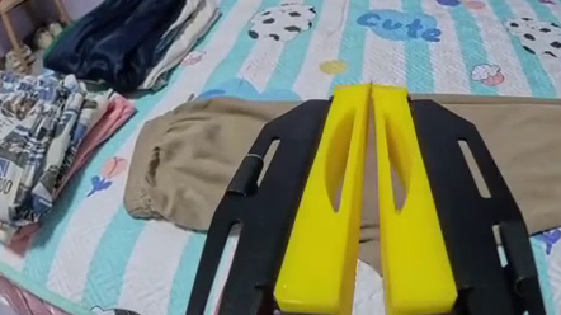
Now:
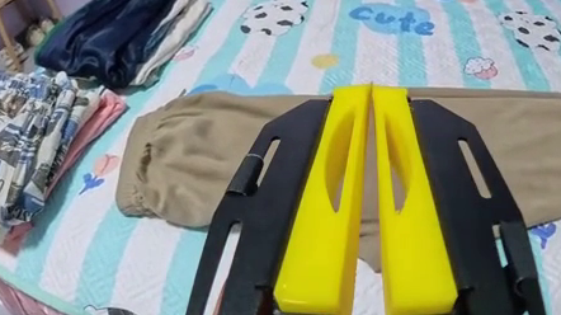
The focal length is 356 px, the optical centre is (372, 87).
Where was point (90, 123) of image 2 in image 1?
[99, 126]
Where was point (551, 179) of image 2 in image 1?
[557, 186]
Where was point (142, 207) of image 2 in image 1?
[150, 210]
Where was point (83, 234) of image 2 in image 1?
[90, 235]
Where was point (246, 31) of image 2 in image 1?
[254, 36]
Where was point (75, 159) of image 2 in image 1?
[84, 161]
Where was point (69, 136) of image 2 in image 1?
[78, 138]
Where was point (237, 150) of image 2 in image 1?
[241, 152]
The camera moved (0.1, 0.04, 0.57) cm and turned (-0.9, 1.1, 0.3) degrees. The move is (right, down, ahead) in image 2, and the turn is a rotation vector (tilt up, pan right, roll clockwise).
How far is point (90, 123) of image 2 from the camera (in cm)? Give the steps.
Same point in image 1: (99, 126)
Lens distortion: too large to triangulate
Depth: about 57.1 cm
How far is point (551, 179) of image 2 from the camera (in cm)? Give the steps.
Same point in image 1: (557, 186)
Lens distortion: too large to triangulate
Depth: about 54.7 cm
